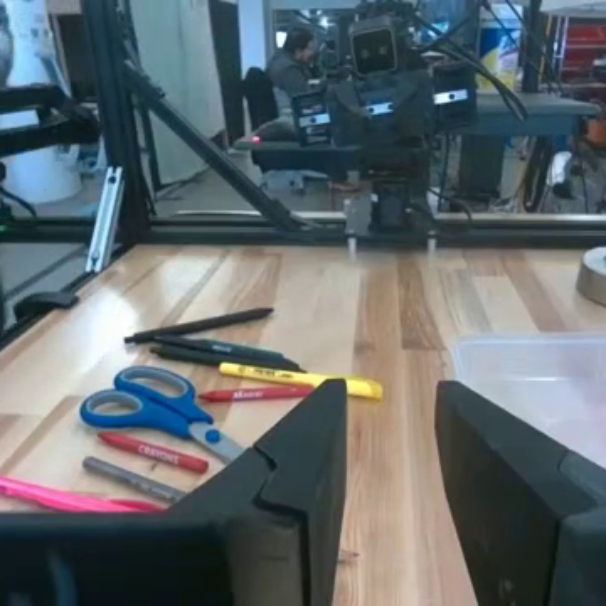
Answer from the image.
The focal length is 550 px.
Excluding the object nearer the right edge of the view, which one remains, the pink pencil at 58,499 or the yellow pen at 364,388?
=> the pink pencil
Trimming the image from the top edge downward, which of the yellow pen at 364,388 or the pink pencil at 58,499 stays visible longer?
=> the pink pencil
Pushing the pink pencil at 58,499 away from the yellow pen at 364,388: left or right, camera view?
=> left
